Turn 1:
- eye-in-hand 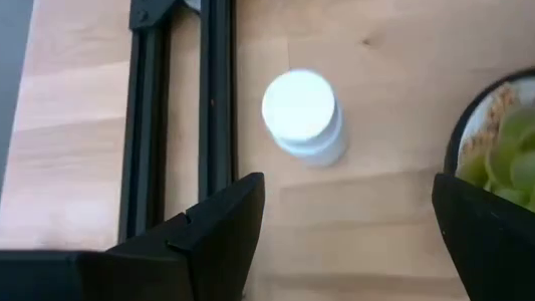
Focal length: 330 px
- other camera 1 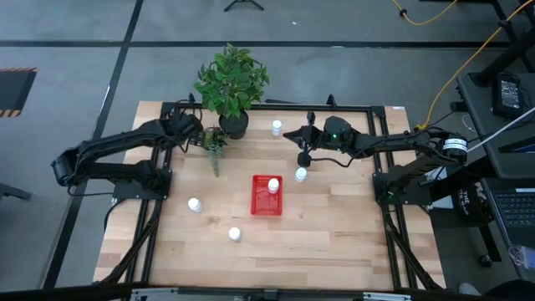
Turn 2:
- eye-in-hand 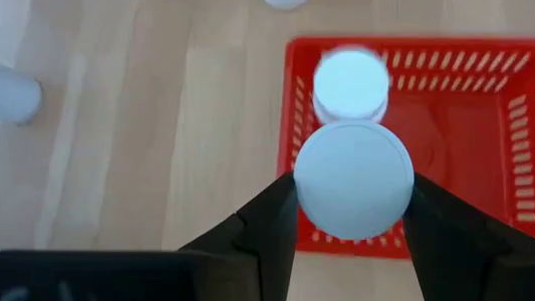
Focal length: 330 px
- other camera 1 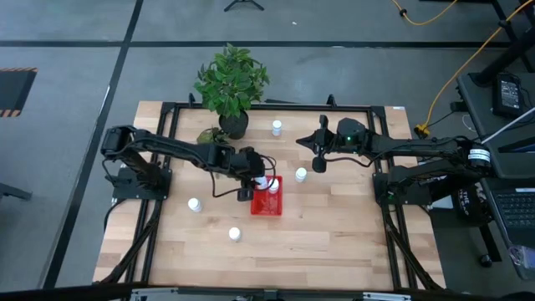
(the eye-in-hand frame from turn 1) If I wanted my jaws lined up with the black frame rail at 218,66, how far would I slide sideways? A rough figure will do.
7 cm to the left

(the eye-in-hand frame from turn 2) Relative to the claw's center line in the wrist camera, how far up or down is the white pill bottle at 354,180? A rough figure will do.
1 cm up

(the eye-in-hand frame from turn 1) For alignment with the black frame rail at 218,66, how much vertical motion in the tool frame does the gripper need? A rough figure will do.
2 cm up

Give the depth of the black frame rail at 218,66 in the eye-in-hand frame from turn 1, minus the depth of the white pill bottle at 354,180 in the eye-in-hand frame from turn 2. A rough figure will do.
13 cm

